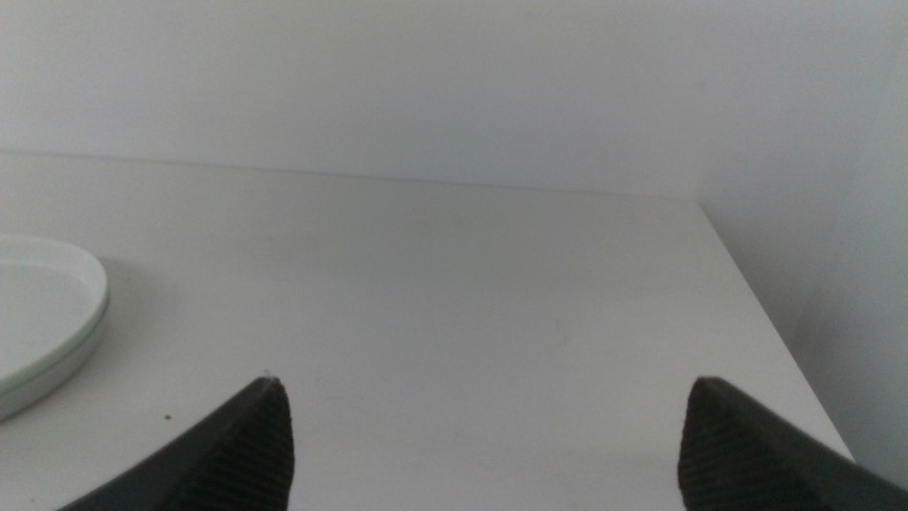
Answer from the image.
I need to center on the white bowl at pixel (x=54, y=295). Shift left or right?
Left for the white bowl at pixel (x=54, y=295).

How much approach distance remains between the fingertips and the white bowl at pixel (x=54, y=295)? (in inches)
Still 11.0in.

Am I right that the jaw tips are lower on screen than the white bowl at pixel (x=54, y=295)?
Yes.

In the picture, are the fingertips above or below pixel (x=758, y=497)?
In the picture, the fingertips are above pixel (x=758, y=497).

